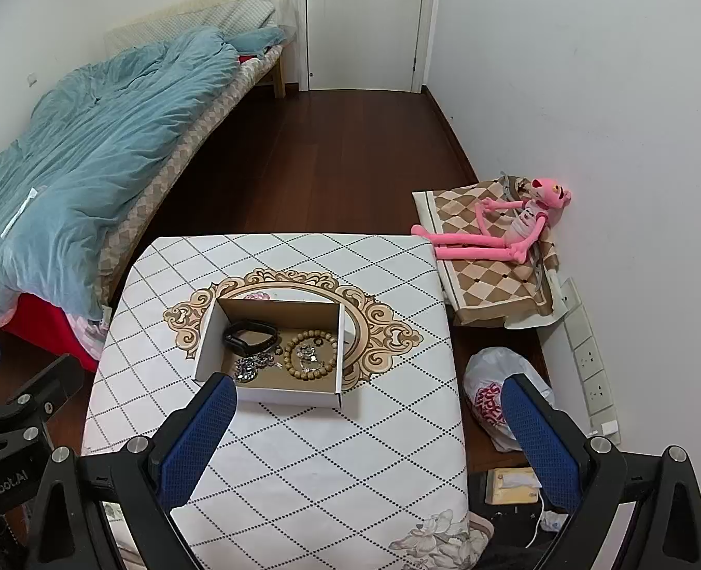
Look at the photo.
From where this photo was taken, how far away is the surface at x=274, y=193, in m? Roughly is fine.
1.36 m.

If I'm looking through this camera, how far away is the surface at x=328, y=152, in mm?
1579 mm.

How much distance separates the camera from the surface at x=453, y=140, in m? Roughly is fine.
1.60 m.

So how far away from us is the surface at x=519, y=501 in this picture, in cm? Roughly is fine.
58 cm.

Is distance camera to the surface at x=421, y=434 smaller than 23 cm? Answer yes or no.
No.

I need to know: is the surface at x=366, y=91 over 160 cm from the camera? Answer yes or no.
Yes.

